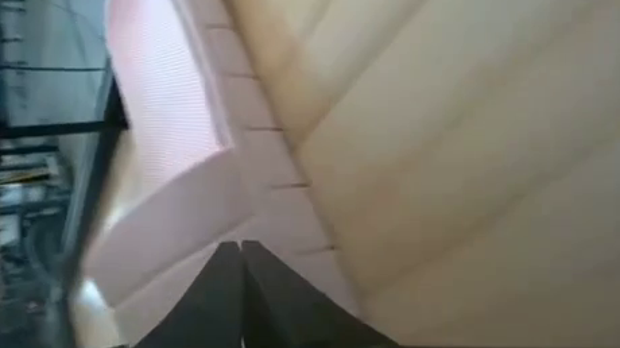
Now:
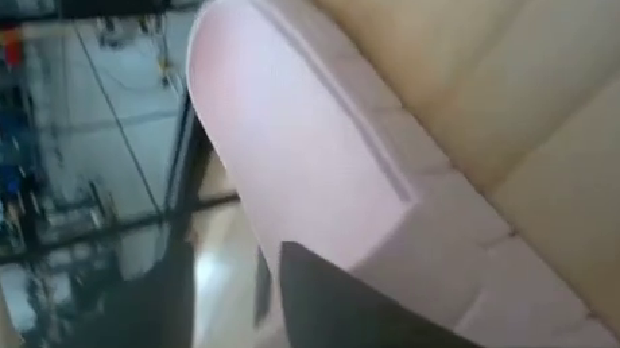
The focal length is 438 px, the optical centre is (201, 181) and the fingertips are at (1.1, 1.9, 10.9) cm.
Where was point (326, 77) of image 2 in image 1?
[195, 41]
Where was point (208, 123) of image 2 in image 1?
[118, 68]
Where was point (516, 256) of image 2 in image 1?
[293, 201]
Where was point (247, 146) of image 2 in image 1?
[141, 92]
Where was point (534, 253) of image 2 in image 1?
[308, 201]
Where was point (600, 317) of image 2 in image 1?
[338, 250]
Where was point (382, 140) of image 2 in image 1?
[220, 99]
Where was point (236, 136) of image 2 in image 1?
[136, 83]
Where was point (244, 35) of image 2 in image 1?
out of view
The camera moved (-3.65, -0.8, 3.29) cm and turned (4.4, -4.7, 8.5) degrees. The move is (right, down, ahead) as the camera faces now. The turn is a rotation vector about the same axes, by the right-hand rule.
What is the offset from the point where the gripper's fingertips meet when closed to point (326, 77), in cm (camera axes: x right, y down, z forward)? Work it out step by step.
In image 1: (195, 41)
Lens distortion: small
Without the rotation = (195, 41) rotated by (-4.4, 4.7, -8.5) degrees = (213, 77)
Disparity in x = 213 - 326 = -113 px
Pixels from centre = 213 - 201 = 12 px
Depth = (focal length × move right - pixels from centre × move ahead) / disparity = (438 × (-3.65) - 12 × 3.29) / (-113) = (-1598.7 - 39.48) / (-113) = -1638.18 / (-113) = 14.5 cm
Right of the camera = (x - centre x) × depth / focal length = (326 - 201) × 14.5 / 438 = 4.1 cm
Down from the camera = (y - centre y) × depth / focal length = (77 - 181) × 14.5 / 438 = -3.4 cm
From the fingertips = (right, down, depth) - fingertips = (4.1, -3.4, 14.5) - (1.1, 1.9, 10.9) = (3.0, -5.3, 3.6) cm
Between the fingers? no
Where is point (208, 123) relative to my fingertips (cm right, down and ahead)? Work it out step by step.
In image 1: (118, 68)
Lens distortion: small
Without the rotation = (118, 68) rotated by (-4.4, 4.7, -8.5) degrees = (143, 115)
Disparity in x = 143 - 208 = -65 px
Pixels from centre = 143 - 201 = -58 px
Depth = (focal length × move right - pixels from centre × move ahead) / disparity = (438 × (-3.65) - (-58) × 3.29) / (-65) = (-1598.7 - (-190.82)) / (-65) = -1407.88 / (-65) = 21.7 cm
Right of the camera = (x - centre x) × depth / focal length = (208 - 201) × 21.7 / 438 = 0.3 cm
Down from the camera = (y - centre y) × depth / focal length = (123 - 181) × 21.7 / 438 = -2.9 cm
From the fingertips = (right, down, depth) - fingertips = (0.3, -2.9, 21.7) - (1.1, 1.9, 10.9) = (-0.8, -4.8, 10.8) cm
Between the fingers? no
